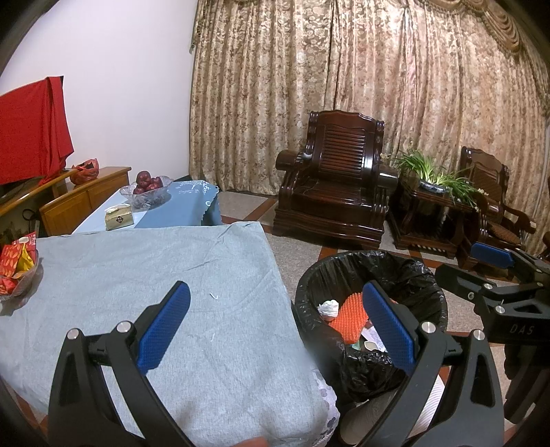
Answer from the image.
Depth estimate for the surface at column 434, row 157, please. approx. 156.5 cm
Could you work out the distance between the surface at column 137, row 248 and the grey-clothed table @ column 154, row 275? approx. 15.4 cm
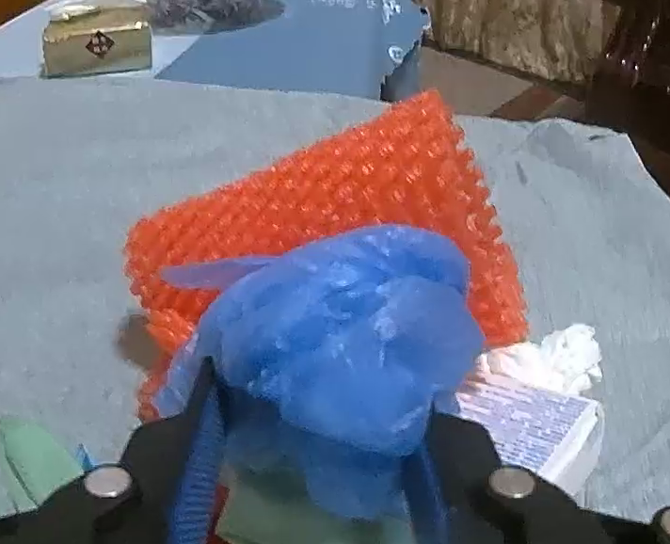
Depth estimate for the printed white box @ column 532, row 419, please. approx. 19.1 cm
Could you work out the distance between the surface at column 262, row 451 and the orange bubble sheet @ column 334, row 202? approx. 10.2 cm
